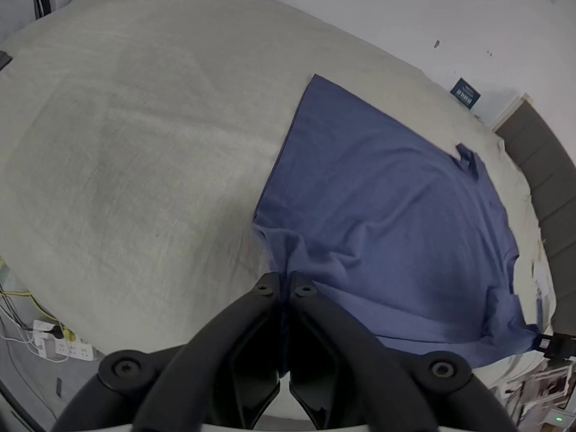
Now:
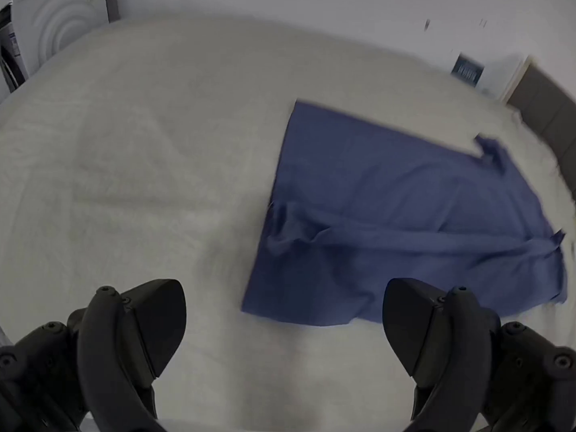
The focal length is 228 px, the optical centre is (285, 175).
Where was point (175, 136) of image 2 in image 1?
[212, 76]
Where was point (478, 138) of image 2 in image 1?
[459, 146]
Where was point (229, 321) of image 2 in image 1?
[242, 218]
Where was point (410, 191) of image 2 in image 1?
[395, 162]
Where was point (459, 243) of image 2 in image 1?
[429, 212]
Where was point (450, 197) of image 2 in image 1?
[426, 178]
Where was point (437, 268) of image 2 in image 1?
[409, 224]
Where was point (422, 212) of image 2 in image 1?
[402, 180]
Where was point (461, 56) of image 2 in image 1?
[461, 81]
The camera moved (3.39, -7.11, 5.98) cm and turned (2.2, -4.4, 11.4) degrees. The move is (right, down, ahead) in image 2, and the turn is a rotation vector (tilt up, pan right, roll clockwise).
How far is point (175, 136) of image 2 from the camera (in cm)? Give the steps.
Same point in image 1: (212, 76)
Lens distortion: too large to triangulate
Depth by eye ≈ 29.9 cm
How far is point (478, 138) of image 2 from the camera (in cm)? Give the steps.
Same point in image 1: (459, 146)
Lens distortion: too large to triangulate
Depth by eye ≈ 42.2 cm
